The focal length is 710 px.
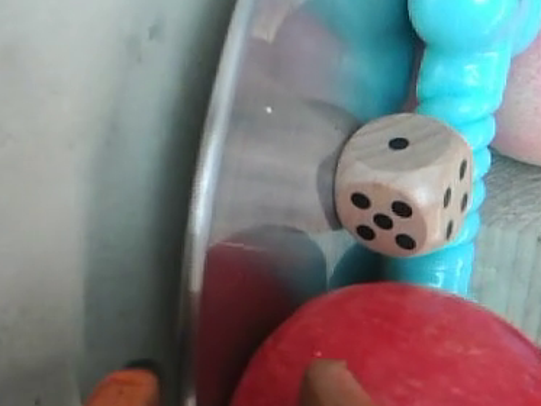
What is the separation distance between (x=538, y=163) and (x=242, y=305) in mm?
143

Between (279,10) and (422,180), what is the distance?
58 mm

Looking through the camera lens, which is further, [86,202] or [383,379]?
[383,379]

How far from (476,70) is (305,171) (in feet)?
0.23

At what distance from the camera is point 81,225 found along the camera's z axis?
119 millimetres

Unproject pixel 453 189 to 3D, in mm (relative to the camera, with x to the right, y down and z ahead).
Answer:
(48, -4, 192)

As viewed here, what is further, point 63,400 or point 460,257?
point 460,257

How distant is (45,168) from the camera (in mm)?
110

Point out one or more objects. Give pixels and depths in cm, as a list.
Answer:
- apple (448, 384): 14.0 cm

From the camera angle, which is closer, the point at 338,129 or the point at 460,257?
the point at 338,129

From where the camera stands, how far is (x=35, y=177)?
0.11m

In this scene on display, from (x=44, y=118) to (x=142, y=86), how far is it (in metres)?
0.02

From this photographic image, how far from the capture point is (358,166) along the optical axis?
0.625 feet

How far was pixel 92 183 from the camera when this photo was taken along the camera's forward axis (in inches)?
4.69

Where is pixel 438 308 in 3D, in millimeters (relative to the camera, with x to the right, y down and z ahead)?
(37, 23, 159)

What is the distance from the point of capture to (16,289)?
0.11 meters

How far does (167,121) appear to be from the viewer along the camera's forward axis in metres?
0.13

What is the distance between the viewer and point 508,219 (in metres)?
0.24
